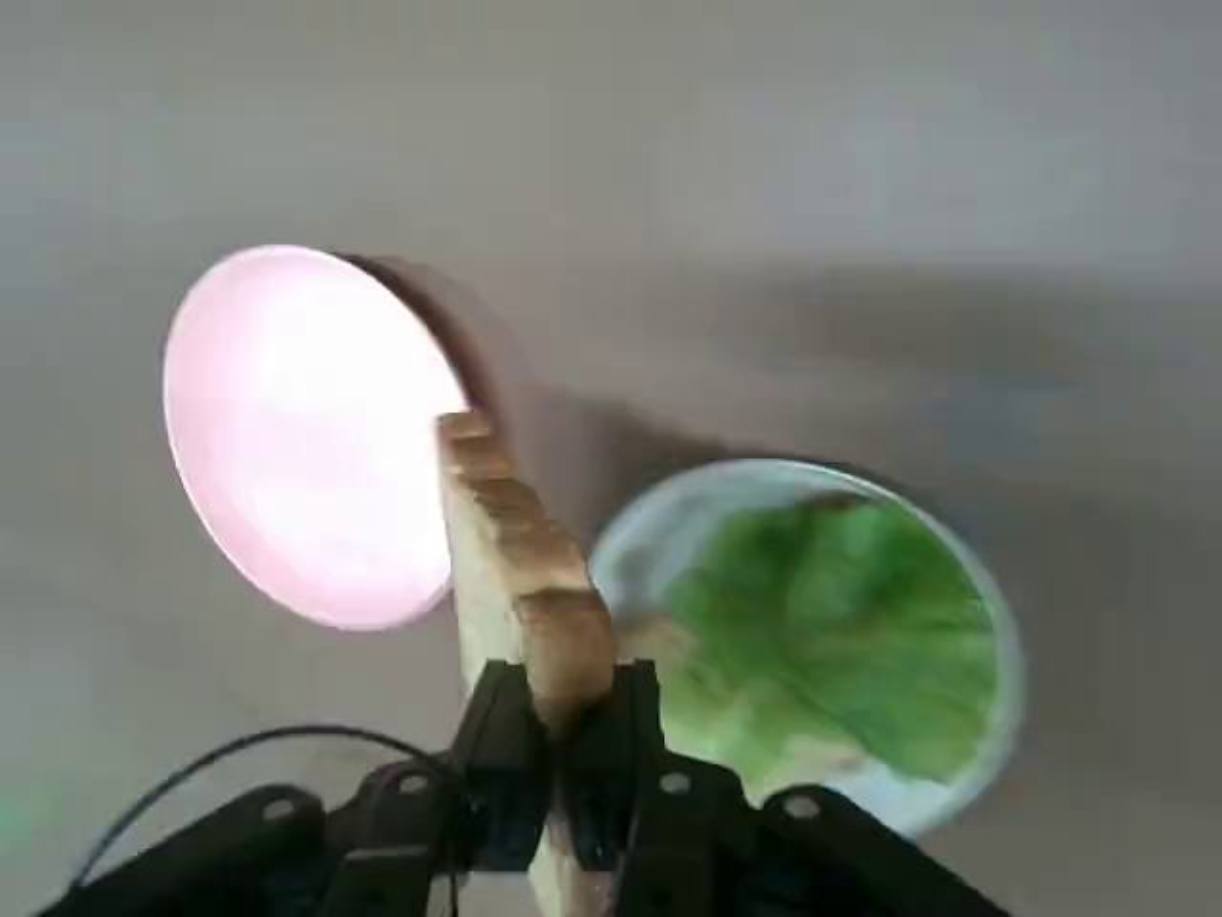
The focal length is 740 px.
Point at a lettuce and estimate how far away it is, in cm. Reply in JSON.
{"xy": [837, 625], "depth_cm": 28.1}
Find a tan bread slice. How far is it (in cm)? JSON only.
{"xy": [562, 639], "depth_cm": 12.5}
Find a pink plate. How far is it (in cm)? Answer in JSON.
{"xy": [308, 386], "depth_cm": 39.3}
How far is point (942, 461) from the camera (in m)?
0.291
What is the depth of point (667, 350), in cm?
32.0
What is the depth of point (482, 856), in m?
0.111
